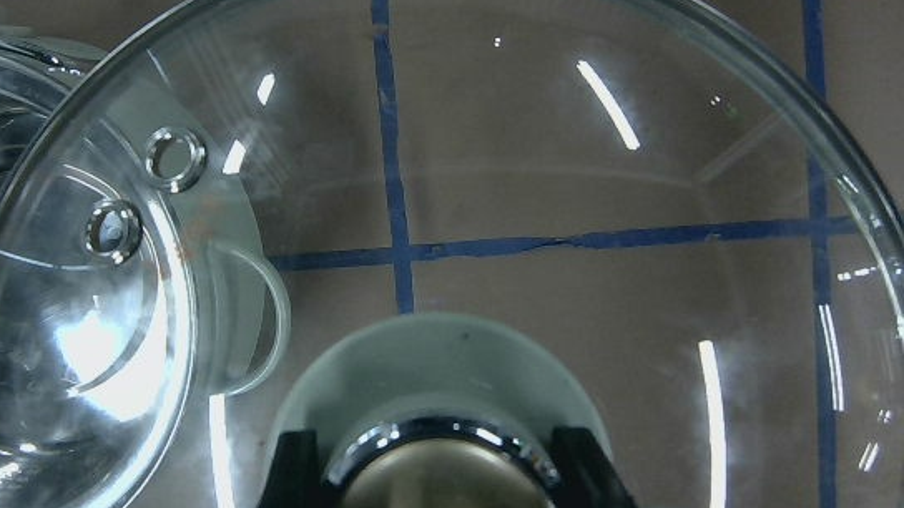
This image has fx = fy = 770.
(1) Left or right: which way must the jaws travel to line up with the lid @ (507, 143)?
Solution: For the lid @ (507, 143), it's right.
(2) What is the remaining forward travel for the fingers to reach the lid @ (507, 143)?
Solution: Still 28.7 centimeters.
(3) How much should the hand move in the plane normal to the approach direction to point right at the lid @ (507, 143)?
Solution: Go 6.2 centimeters right and 5.5 centimeters up.
